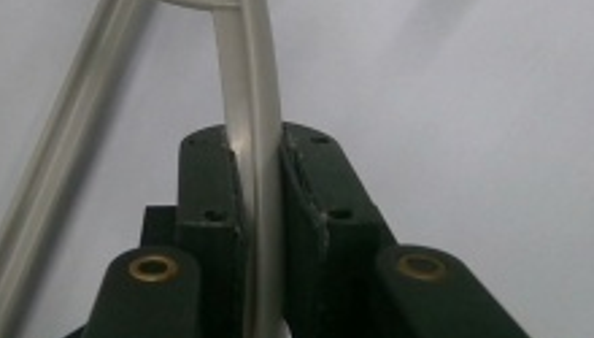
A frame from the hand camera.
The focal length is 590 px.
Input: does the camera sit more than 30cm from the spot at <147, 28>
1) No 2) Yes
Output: 1
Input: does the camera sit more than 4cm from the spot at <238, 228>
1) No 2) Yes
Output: 2
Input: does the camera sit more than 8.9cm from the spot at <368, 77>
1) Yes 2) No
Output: 1
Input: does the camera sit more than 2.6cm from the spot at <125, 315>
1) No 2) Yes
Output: 2
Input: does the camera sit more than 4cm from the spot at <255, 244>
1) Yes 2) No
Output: 1
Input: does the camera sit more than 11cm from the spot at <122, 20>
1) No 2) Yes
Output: 2
